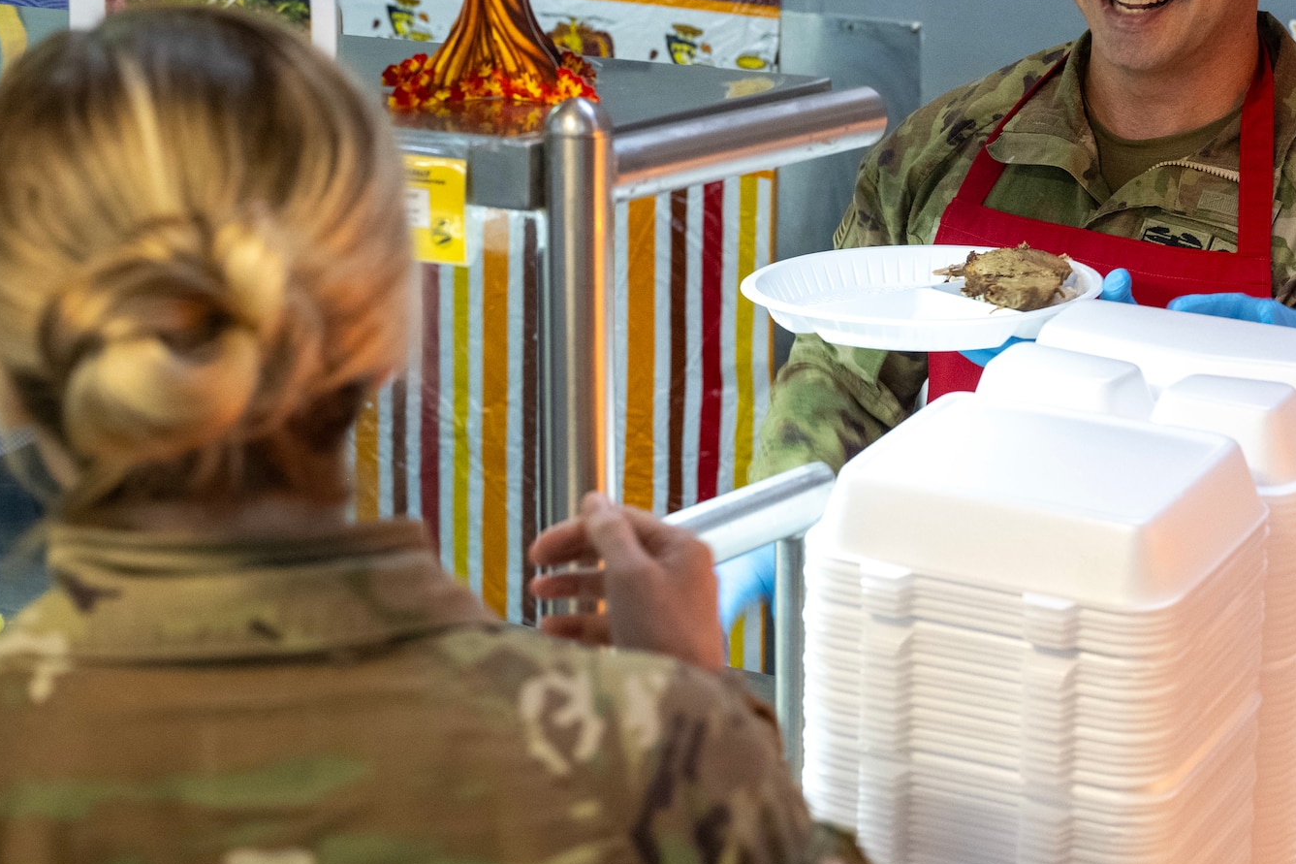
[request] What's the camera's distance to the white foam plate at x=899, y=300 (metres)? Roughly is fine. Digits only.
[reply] 2.0
